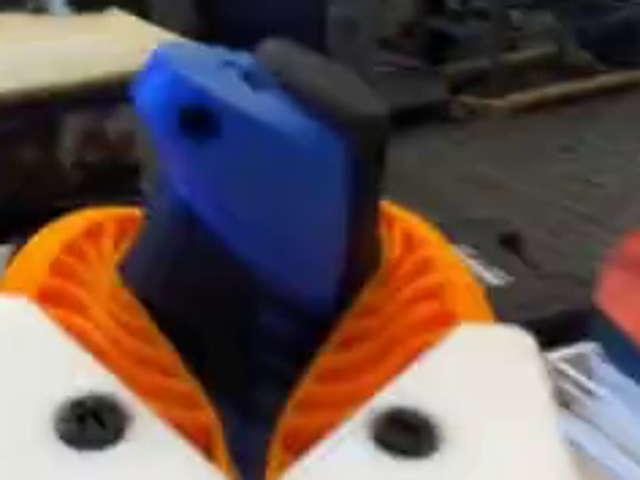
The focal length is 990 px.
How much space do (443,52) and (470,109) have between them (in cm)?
68.6

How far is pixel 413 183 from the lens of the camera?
3.896 m

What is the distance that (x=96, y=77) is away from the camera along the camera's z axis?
2.455 metres

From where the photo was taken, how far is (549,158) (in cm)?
411.8

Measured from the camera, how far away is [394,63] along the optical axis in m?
5.147

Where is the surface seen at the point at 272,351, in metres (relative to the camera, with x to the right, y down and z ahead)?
(-0.008, 0.018, 0.168)

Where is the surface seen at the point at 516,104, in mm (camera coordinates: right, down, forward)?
(907, -637, 4674)

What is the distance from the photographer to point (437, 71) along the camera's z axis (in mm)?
4986

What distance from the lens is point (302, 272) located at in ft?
0.541

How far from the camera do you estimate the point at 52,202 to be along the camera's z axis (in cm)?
285.3

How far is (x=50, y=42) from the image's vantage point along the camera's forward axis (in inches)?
110.90

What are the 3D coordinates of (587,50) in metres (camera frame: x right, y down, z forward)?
(1.391, -1.002, 5.272)

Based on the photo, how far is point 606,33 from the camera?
17.083 feet
